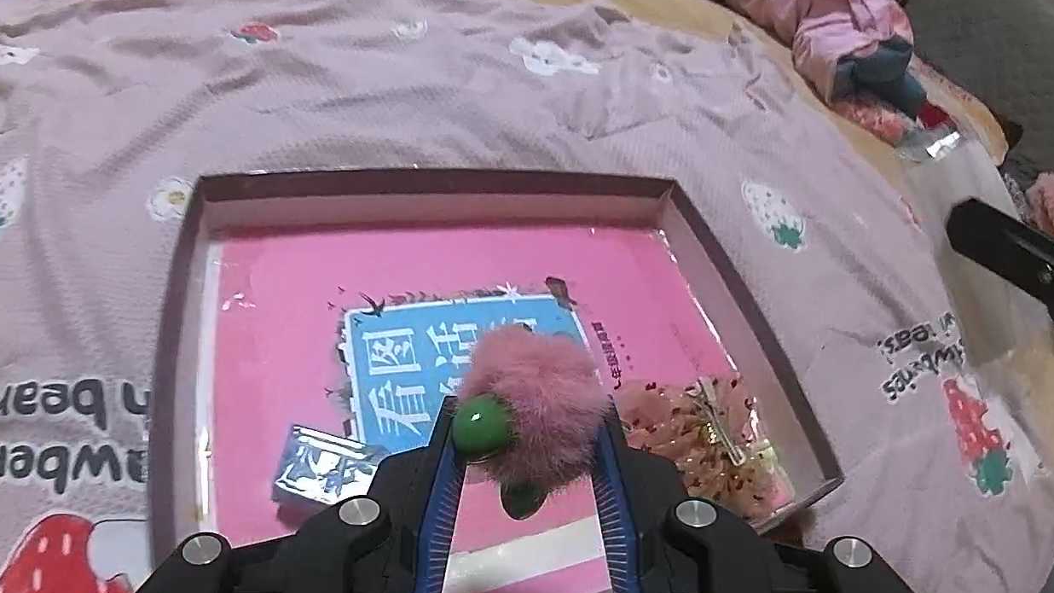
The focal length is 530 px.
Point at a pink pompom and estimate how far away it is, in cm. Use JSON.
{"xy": [541, 377], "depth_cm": 10.6}
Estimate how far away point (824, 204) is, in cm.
44.1
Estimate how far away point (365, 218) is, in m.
0.292
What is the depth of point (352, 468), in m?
0.183
